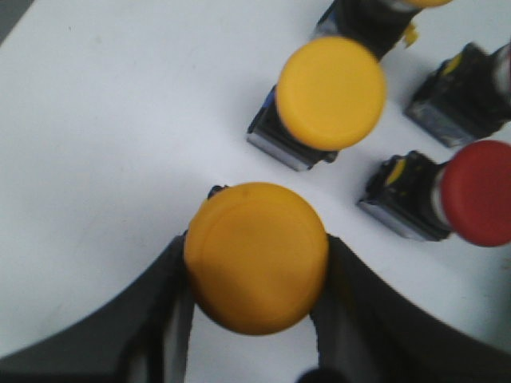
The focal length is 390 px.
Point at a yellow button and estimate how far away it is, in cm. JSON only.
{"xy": [256, 246], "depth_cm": 10.9}
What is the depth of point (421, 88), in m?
0.212
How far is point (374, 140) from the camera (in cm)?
21.5
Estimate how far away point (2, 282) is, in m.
0.184
